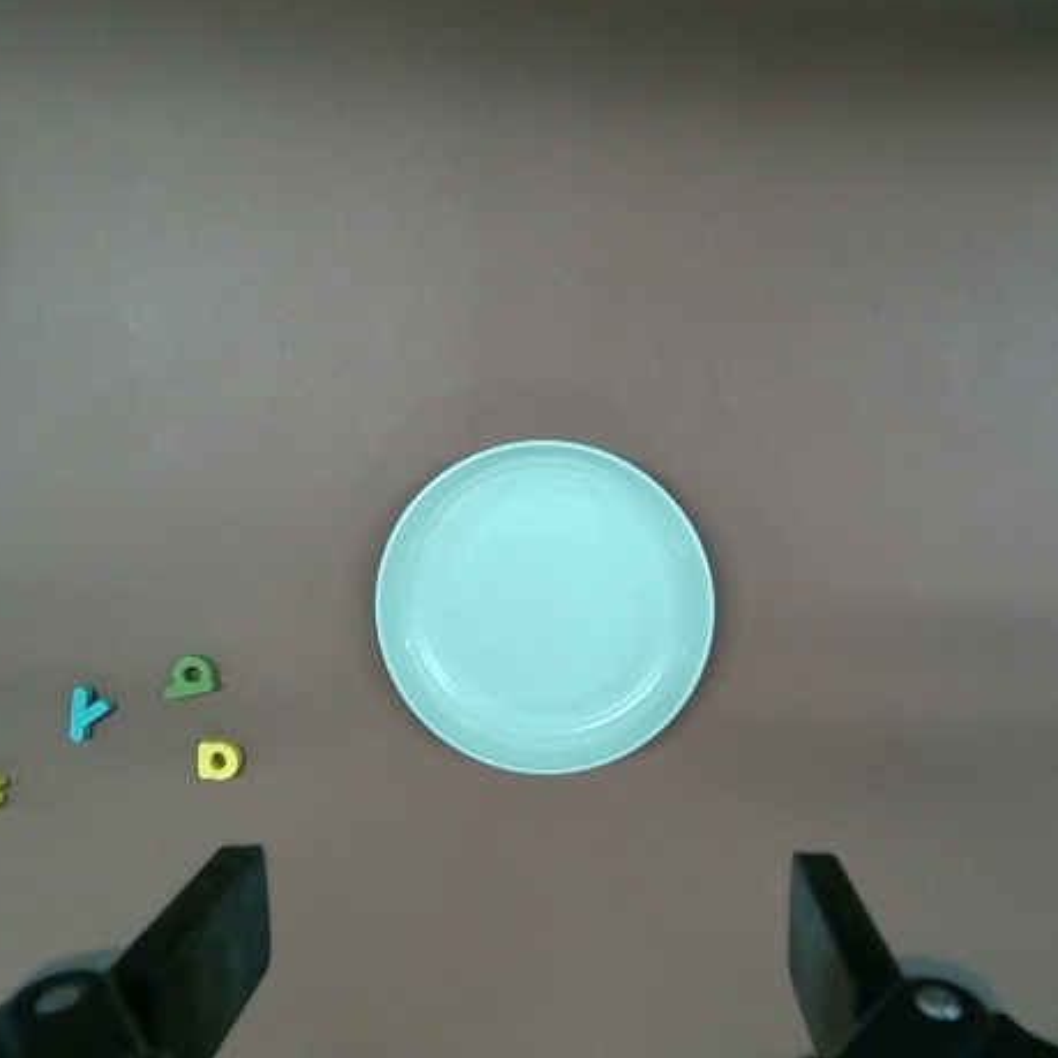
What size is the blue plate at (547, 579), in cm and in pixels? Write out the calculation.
True span ≈ 19.9 cm
Edge pixels: (427, 724), (662, 490)
Apparent span = √((662 - 427)² + (724 - 490)²) = 332 px
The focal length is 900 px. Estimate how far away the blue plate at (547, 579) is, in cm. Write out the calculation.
Distance from the camera = focal length · true span / apparent span = 900 · 19.9 / 332 = 53.9 cm
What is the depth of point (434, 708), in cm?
54.0
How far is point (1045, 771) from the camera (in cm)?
55.3
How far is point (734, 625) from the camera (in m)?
0.546
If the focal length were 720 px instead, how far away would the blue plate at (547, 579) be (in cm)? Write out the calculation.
Distance from the camera = focal length · true span / apparent span = 720 · 19.9 / 332 = 43.2 cm
